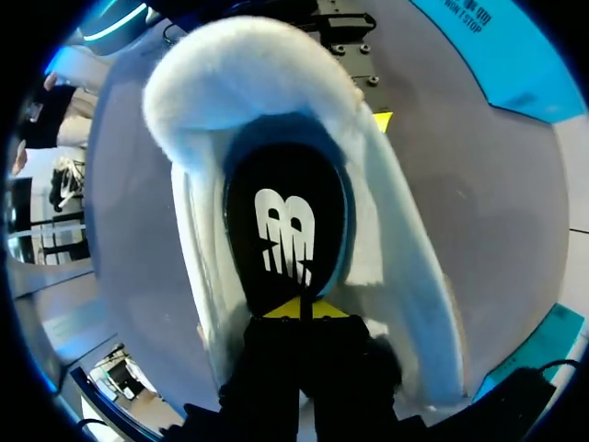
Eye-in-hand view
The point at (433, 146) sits 5.0in from the camera.
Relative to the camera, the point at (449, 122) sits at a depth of 4.8in.
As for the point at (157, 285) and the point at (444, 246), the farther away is the point at (157, 285).
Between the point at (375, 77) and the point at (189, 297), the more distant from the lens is the point at (189, 297).
